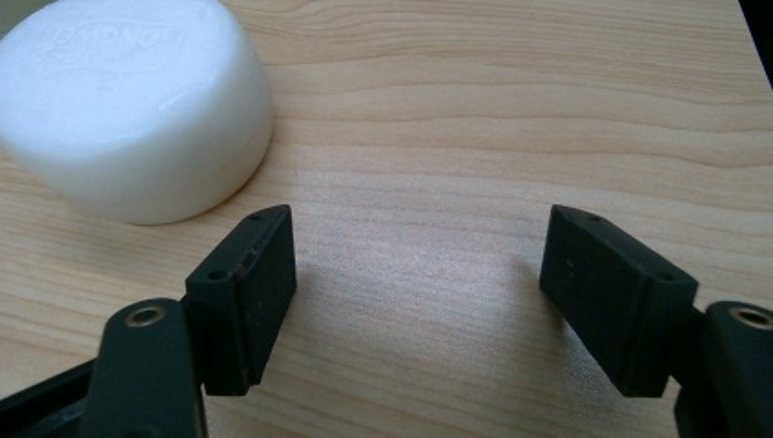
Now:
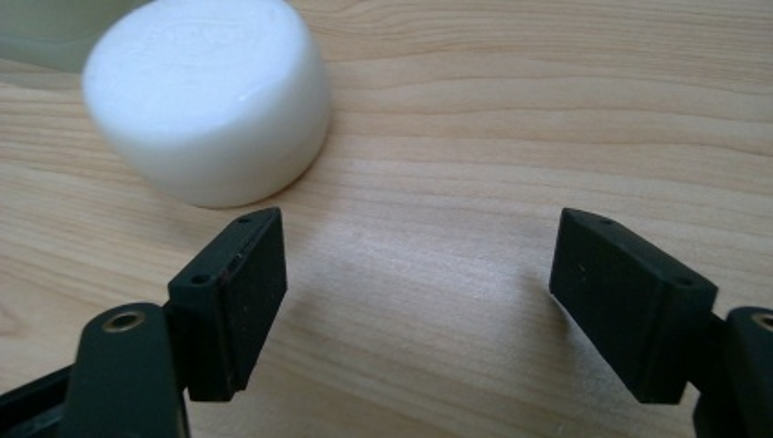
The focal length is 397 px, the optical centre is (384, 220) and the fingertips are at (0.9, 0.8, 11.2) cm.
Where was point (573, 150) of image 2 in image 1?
[526, 160]
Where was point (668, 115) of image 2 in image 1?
[621, 124]
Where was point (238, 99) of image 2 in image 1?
[163, 105]
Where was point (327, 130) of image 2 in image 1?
[270, 139]
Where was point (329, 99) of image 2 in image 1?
[270, 105]
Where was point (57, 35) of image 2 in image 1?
out of view
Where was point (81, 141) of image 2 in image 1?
out of view
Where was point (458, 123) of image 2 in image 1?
[410, 131]
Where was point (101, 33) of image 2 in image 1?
[7, 32]
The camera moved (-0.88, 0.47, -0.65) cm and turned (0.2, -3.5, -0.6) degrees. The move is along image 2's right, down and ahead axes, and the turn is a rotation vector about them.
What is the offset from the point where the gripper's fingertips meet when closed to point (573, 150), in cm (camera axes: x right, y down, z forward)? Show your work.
Match in image 1: (526, 160)
Lens distortion: small
Without the rotation = (526, 160) rotated by (-0.2, 3.5, 0.6) degrees = (555, 162)
Shift in x = 555 − 573 = -18 px
Pixels from centre = 555 − 384 = 171 px
Depth = (focal length × move right − pixels from centre × move ahead) / shift = (397 × (-0.88) − 171 × (-0.65)) / (-18) = (-349.36 − (-111.15)) / (-18) = -238.21 / (-18) = 13.2 cm
Right of the camera = (x − centre x) × depth / focal length = (573 − 384) × 13.2 / 397 = 6.3 cm
Down from the camera = (y − centre y) × depth / focal length = (150 − 220) × 13.2 / 397 = -2.3 cm
Offset = (right, down, depth) − fingertips = (6.3, -2.3, 13.2) − (0.9, 0.8, 11.2) = (5.4, -3.1, 2.0) cm
If I closed now, would that point be between the fingertips? no
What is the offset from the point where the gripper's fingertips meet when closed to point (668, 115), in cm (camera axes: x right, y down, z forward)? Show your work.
Match in image 1: (621, 124)
Lens distortion: small
Without the rotation = (621, 124) rotated by (-0.2, 3.5, 0.6) degrees = (656, 124)
Shift in x = 656 − 668 = -12 px
Pixels from centre = 656 − 384 = 272 px
Depth = (focal length × move right − pixels from centre × move ahead) / shift = (397 × (-0.88) − 272 × (-0.65)) / (-12) = (-349.36 − (-176.8)) / (-12) = -172.56 / (-12) = 14.4 cm
Right of the camera = (x − centre x) × depth / focal length = (668 − 384) × 14.4 / 397 = 10.3 cm
Down from the camera = (y − centre y) × depth / focal length = (115 − 220) × 14.4 / 397 = -3.8 cm
Offset = (right, down, depth) − fingertips = (10.3, -3.8, 14.4) − (0.9, 0.8, 11.2) = (9.4, -4.6, 3.2) cm
If I closed now, would that point be between the fingertips? no
